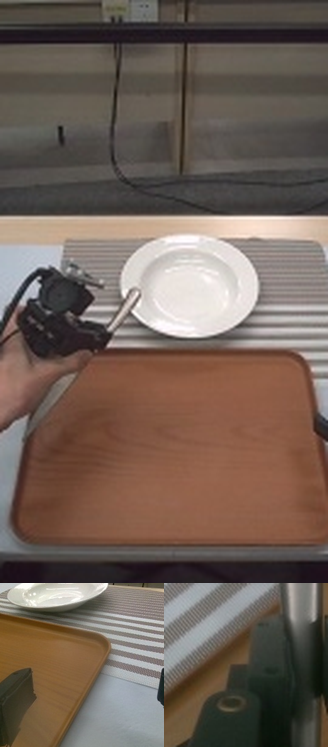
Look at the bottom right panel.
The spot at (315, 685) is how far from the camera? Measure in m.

0.098

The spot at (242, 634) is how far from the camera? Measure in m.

0.203

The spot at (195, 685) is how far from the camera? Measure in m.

0.202

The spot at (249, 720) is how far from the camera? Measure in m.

0.067

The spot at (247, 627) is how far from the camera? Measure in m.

0.203

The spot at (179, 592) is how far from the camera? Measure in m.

0.223

